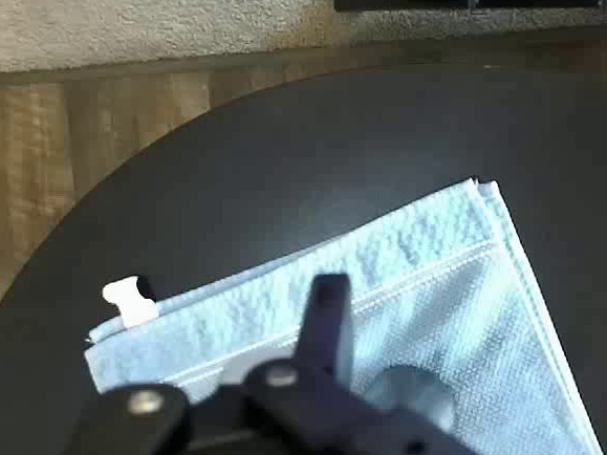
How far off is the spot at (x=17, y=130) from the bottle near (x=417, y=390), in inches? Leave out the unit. 53.6
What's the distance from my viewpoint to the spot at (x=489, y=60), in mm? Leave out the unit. 1359
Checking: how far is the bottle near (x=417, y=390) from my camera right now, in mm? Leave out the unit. 621
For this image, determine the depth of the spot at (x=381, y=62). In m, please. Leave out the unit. 1.439
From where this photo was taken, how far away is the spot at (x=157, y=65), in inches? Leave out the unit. 63.8
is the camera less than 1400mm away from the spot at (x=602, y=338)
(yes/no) Yes.
